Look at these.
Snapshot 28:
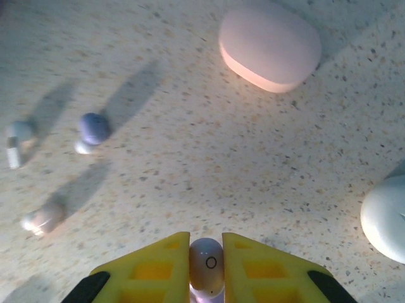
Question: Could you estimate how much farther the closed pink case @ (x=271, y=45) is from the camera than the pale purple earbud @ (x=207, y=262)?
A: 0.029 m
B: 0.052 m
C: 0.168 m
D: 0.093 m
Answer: B: 0.052 m

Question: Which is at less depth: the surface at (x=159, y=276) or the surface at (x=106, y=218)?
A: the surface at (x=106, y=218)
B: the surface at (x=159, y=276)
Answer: B: the surface at (x=159, y=276)

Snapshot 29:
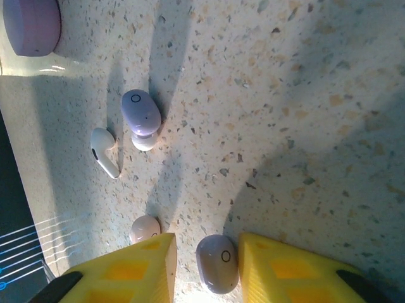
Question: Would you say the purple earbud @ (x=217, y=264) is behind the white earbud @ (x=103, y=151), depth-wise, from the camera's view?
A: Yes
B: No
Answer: B: No

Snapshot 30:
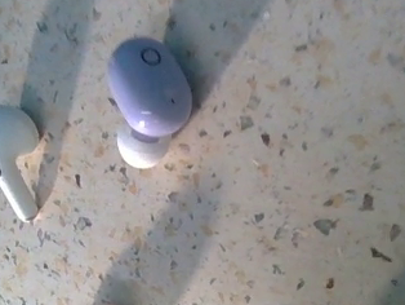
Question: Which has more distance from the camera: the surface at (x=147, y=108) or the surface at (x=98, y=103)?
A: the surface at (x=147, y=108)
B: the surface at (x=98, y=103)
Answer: B: the surface at (x=98, y=103)

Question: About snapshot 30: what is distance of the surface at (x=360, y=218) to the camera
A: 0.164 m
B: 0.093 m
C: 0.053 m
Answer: B: 0.093 m

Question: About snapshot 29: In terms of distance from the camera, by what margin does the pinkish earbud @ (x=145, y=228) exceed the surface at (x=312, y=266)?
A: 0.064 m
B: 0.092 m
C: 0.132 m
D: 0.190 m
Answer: A: 0.064 m

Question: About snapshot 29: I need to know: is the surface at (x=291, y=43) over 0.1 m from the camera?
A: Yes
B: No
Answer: B: No

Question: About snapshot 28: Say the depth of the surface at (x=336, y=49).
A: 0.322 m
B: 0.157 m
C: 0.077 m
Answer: B: 0.157 m

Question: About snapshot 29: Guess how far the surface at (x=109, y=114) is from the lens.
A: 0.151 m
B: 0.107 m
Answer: A: 0.151 m

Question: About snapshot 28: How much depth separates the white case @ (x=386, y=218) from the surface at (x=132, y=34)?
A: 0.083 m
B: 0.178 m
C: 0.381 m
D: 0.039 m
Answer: D: 0.039 m

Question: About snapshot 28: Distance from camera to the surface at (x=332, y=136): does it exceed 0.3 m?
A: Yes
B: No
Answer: B: No

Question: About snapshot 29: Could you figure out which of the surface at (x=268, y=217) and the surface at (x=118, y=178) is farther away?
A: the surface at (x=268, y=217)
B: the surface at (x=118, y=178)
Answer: B: the surface at (x=118, y=178)

